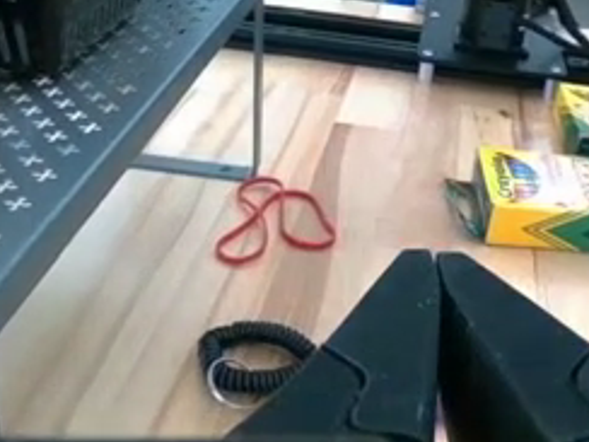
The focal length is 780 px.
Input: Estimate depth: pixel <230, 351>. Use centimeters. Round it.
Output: 37
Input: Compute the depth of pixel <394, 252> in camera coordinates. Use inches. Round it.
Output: 18
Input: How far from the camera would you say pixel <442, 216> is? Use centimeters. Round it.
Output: 48
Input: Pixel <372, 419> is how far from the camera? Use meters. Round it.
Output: 0.06
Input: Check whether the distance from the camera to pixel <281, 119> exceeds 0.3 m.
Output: yes
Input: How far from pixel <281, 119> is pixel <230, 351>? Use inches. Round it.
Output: 10
